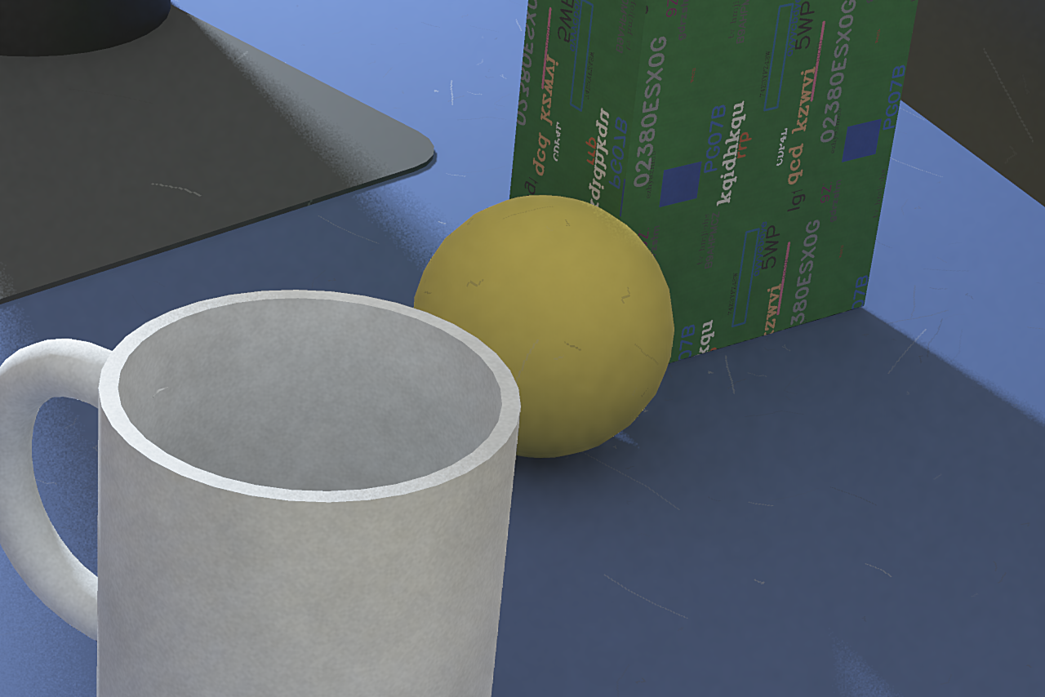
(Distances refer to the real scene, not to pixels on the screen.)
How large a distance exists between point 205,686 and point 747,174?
23.0 centimetres

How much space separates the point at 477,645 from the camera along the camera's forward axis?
39.5 centimetres

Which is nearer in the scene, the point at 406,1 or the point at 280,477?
the point at 280,477

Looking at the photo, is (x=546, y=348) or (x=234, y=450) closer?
(x=234, y=450)

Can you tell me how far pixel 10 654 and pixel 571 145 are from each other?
0.18 metres

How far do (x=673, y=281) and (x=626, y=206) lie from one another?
1.13 inches

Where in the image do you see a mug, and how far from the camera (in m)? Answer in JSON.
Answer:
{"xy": [273, 555], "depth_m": 0.365}

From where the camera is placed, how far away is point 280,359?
42.1 centimetres

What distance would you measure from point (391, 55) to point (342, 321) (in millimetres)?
322

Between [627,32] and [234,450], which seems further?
[627,32]

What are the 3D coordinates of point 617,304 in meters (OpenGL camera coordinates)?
(0.020, 0.009, -0.505)

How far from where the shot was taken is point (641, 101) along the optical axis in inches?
20.97

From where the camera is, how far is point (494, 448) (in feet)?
1.24

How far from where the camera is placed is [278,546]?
36.5 centimetres

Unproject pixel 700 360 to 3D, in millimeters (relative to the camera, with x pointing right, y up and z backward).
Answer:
(42, -3, -581)

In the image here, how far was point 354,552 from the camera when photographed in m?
0.37

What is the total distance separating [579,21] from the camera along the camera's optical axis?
0.54 m

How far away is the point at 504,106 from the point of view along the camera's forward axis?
70.4cm
